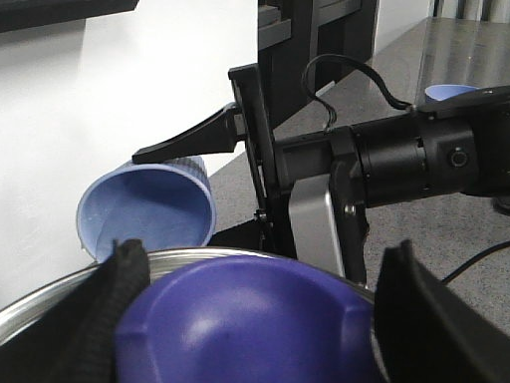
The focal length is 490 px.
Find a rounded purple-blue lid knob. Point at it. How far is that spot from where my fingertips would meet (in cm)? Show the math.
Where the fingertips would meet: at (265, 279), depth ≈ 11.6 cm
Rounded purple-blue lid knob: at (246, 328), depth ≈ 11.0 cm
Ahead = object depth - fingertip depth = 11.0 - 11.6 = -0.6 cm
Right of the fingertips ≈ -0.4 cm
Down from the fingertips ≈ 0.9 cm
Total distance = √(ahead² + right² + down²) = √((-0.6)² + (-0.4)² + 0.9²) = 1.2 cm
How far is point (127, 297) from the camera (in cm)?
9.3
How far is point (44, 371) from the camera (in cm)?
6.4
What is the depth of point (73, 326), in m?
0.075
